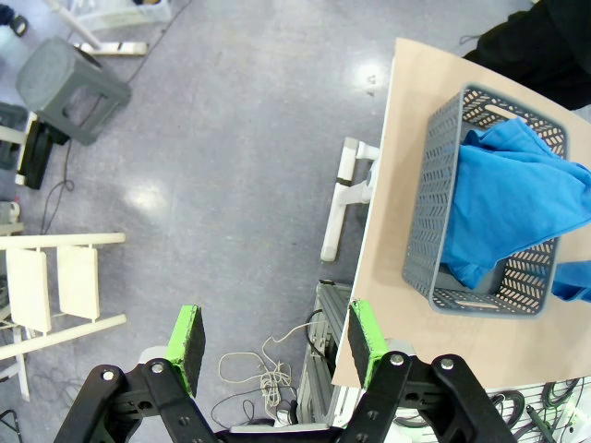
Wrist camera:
**Question:** How much distance separates the camera from pixel (297,25)?
**Answer:** approx. 1.31 metres

**Question:** Depth reading at pixel (357,30)?
**Answer:** approx. 1.33 metres

**Question:** At what distance from the camera does pixel (342,174) appear?
**Answer:** approx. 1.29 metres

